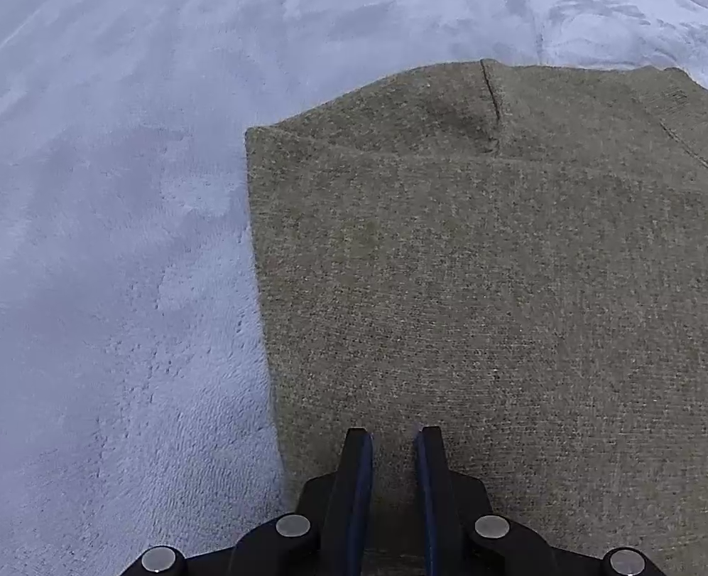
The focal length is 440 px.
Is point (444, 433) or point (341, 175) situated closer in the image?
point (444, 433)

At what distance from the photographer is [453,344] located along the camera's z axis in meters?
0.12

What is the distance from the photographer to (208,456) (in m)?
0.12

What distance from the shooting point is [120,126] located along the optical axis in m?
0.16

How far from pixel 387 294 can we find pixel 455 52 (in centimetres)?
12.6

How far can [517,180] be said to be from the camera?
14.5 cm

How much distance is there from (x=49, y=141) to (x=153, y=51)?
66 millimetres

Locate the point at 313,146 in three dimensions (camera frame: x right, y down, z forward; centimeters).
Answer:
(-1.5, -5.1, 15.3)

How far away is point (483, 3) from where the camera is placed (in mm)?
195

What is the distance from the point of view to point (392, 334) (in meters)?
0.13

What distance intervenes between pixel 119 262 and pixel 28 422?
6.8 centimetres

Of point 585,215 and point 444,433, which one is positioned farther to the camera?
point 585,215

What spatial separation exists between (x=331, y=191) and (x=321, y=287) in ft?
0.11

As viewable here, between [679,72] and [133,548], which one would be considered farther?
[679,72]

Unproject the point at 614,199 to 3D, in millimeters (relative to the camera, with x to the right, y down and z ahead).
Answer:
(93, -34, 138)

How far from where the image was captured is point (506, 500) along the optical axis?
10.7 cm

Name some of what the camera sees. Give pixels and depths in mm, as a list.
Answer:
- lilac blanket [72, 200]: 152 mm
- olive sweater [569, 299]: 127 mm

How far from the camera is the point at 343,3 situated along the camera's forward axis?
19.5 cm
